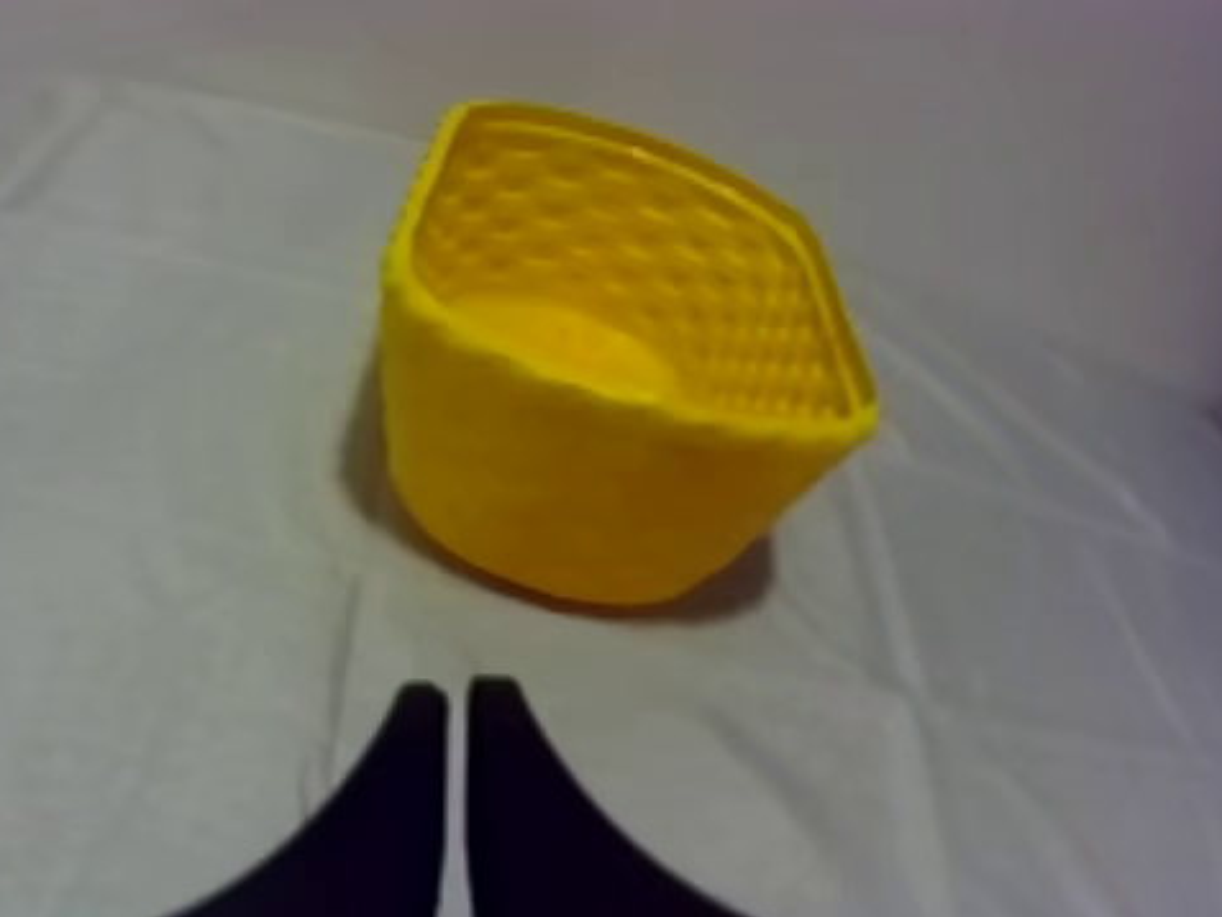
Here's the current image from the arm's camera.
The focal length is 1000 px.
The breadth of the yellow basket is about 0.157 m.
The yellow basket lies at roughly 0.304 m from the camera.
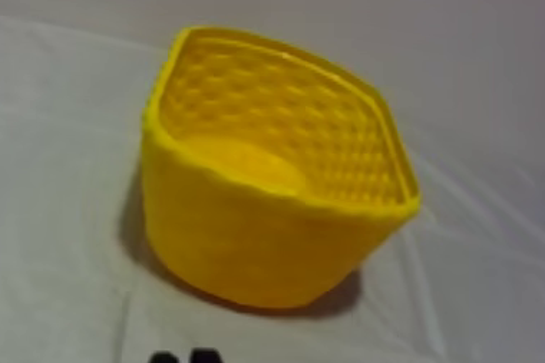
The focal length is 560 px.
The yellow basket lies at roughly 0.489 m from the camera.
